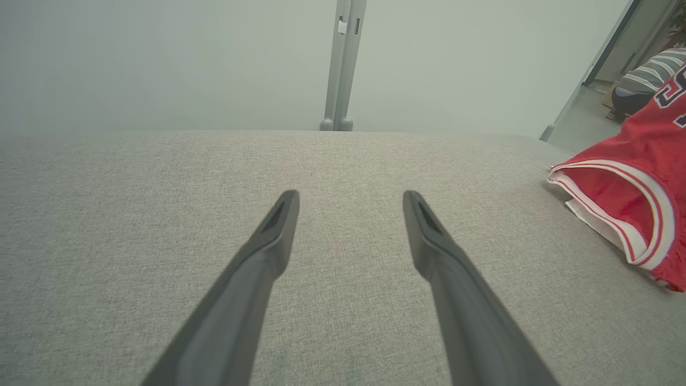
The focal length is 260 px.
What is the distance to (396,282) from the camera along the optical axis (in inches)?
8.50

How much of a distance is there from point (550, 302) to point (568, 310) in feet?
0.051

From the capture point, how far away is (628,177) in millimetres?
271

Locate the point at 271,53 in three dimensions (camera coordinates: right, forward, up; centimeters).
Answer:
(-16.3, 58.4, 29.8)

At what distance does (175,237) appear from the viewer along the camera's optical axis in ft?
0.692

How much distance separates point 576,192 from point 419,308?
0.273m

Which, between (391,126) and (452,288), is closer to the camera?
(452,288)

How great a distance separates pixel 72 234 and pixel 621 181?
548 mm

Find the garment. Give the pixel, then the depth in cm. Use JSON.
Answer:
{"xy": [632, 188], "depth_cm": 27.8}

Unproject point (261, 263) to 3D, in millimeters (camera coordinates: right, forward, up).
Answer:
(-24, 77, -23)

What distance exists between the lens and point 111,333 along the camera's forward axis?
15.4 cm

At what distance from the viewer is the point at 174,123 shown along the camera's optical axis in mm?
604

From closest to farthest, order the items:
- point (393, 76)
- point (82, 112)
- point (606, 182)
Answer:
point (606, 182)
point (82, 112)
point (393, 76)

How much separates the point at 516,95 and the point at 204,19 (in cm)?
98.5

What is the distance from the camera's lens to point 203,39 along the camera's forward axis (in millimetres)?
520

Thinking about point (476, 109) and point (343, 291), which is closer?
point (343, 291)

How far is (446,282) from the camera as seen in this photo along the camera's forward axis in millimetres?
74

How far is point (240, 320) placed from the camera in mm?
63

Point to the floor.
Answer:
[587, 117]
